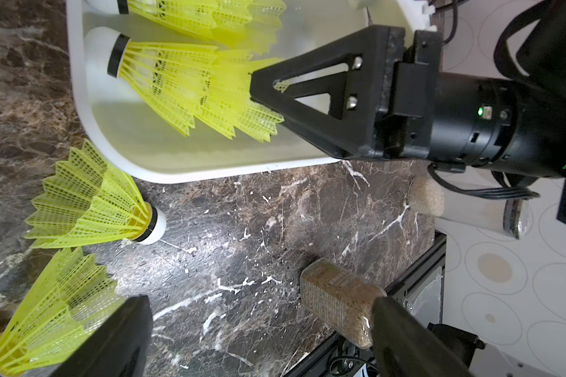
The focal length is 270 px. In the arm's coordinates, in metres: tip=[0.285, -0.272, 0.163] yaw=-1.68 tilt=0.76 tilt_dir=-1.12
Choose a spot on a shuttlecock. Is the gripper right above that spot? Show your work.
Shuttlecock: at (14, 355)
Going straight down, the gripper lands at: (148, 217)
Error right in the image ≈ -0.074 m
Error up in the image ≈ -0.057 m
Image right, in the arm's axes = (cos(yaw), sin(yaw)) = (cos(-1.68), sin(-1.68)) = (-0.109, -0.994)
Image up, in the arm's axes = (-sin(yaw), cos(yaw)) = (0.994, -0.109)
Move = error right × image right + error up × image up = -0.074 × (-0.109, -0.994) + (-0.057) × (0.994, -0.109) = (-0.049, 0.080) m
Target = tip + move = (0.285, -0.272) + (-0.049, 0.080) = (0.236, -0.192) m
Length of the move = √((-0.049)² + 0.080²) = 0.094 m
Lined up (within 0.02 m)? 0.094 ≥ 0.02, so no
